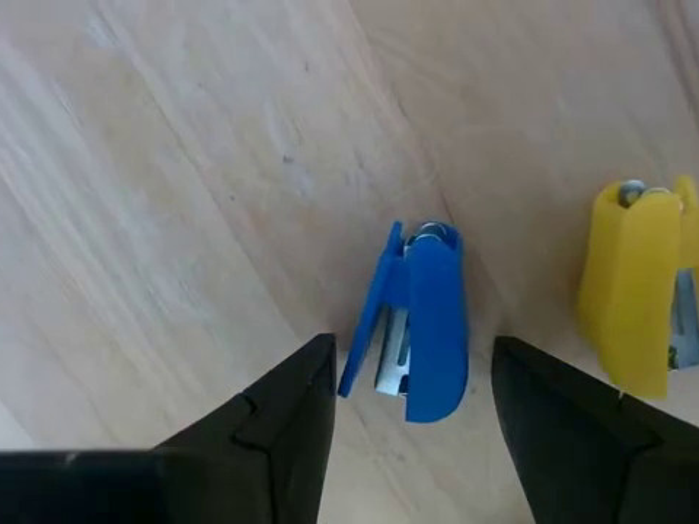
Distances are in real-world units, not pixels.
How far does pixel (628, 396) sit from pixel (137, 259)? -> roughly 10.8 cm
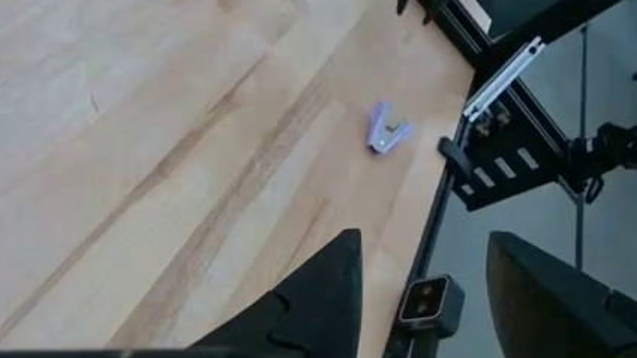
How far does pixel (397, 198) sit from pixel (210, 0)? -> roughly 25.2 cm
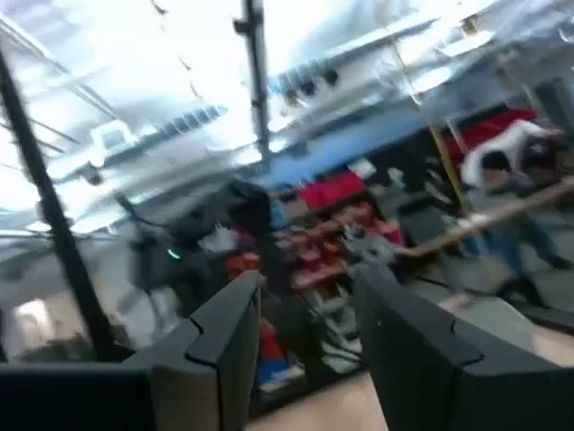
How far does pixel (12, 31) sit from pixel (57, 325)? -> roughly 302.9 cm
